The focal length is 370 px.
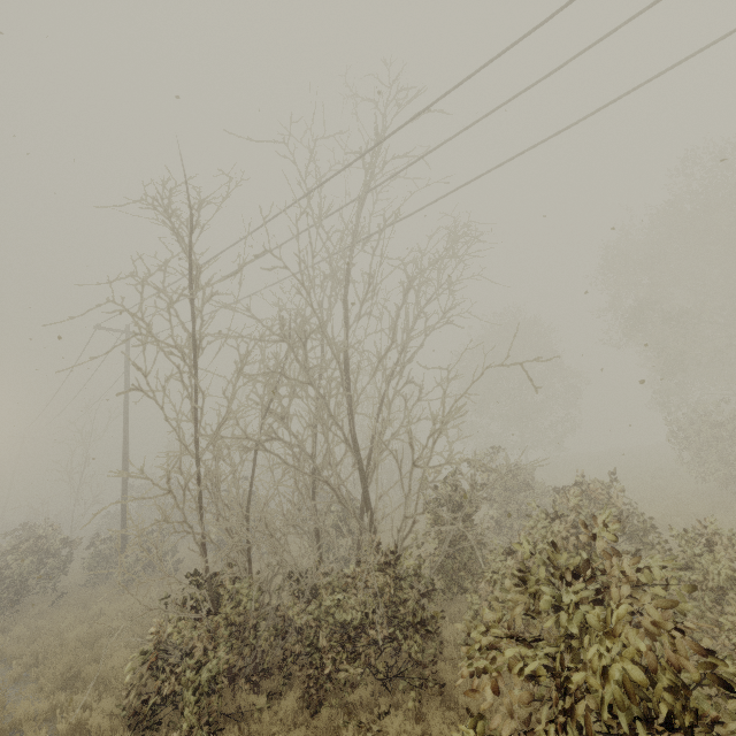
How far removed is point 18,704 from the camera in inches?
323

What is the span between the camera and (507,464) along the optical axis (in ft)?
25.1

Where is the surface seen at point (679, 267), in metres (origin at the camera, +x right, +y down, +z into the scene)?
(21.17, -6.85, 25.05)

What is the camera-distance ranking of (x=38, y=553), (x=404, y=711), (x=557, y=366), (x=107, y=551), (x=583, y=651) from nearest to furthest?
(x=583, y=651) < (x=404, y=711) < (x=38, y=553) < (x=107, y=551) < (x=557, y=366)

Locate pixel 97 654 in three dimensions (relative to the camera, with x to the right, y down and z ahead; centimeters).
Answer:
(-677, 717, 920)

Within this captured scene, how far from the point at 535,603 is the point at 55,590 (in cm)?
2069

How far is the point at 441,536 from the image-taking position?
28.3 feet

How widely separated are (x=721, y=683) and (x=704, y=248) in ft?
84.7

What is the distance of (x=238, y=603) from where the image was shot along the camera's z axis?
729 cm

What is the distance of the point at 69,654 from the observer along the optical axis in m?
9.54

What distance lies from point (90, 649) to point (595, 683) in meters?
13.3

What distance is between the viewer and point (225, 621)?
6.94 m

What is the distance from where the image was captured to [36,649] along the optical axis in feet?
34.0

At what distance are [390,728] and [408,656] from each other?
103 cm

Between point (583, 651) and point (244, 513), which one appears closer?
point (583, 651)

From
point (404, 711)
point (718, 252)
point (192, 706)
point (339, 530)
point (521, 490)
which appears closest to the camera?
point (192, 706)

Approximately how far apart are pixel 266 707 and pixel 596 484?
28.9 ft

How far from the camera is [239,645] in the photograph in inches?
268

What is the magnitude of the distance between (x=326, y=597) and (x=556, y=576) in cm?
484

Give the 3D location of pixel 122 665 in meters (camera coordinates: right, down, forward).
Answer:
(-5.81, 7.04, 8.71)

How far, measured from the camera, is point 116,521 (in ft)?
98.5

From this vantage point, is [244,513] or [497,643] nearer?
[497,643]

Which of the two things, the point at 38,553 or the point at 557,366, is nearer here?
the point at 38,553
